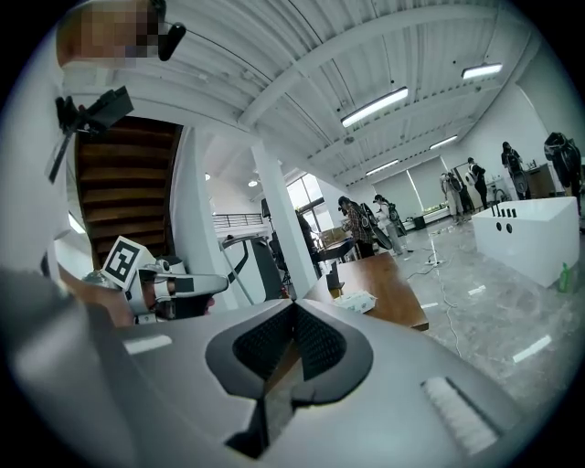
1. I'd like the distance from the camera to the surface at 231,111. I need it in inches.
54.9 inches or so.
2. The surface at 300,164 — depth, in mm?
The surface at 300,164 sits about 2746 millimetres away.
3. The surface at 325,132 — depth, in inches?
90.7 inches from the camera.
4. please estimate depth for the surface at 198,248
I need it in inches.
The depth is 46.3 inches.
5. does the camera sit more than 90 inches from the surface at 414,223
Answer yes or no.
yes
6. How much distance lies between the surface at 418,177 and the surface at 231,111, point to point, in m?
Just about 5.716 metres.
